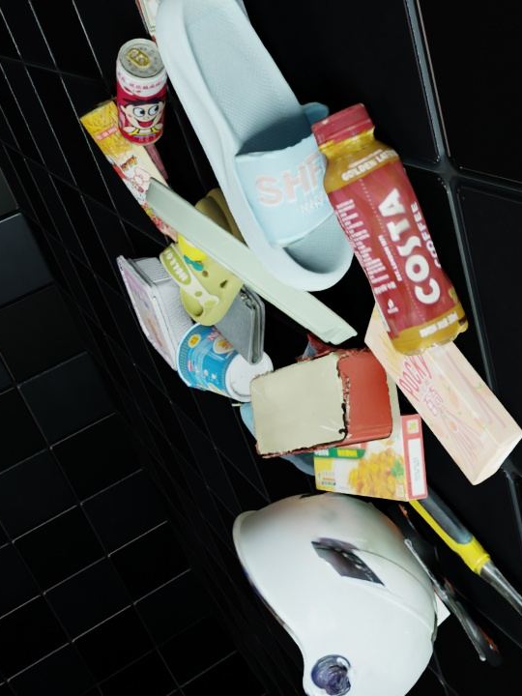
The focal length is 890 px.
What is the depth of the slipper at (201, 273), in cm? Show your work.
Edges: (214, 188), (214, 325)
Physical span across the line of sight ≈ 15.3 cm
Span in the image = 325 − 188 = 137 px
Distance = focal length × physical span / span in the image = 890 × 15.3 / 137 = 99.4 cm
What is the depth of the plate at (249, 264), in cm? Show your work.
Edges: (147, 191), (345, 340)
Physical span across the line of sight ≈ 22.3 cm
Span in the image = √((345 − 147)² + (340 − 191)²) = 248 px
Distance = focal length × physical span / span in the image = 890 × 22.3 / 248 = 80.0 cm
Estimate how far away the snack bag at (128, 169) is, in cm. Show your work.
Edges: (90, 111), (176, 238)
Physical span across the line of sight ≈ 19.5 cm
Span in the image = √((176 − 90)² + (238 − 111)²) = 153 px
Distance = focal length × physical span / span in the image = 890 × 19.5 / 153 = 113.4 cm
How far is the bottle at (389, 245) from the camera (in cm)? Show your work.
Edges: (335, 113), (437, 345)
Physical span across the line of sight ≈ 17.8 cm
Span in the image = √((437 − 335)² + (345 − 113)²) = 253 px
Distance = focal length × physical span / span in the image = 890 × 17.8 / 253 = 62.6 cm
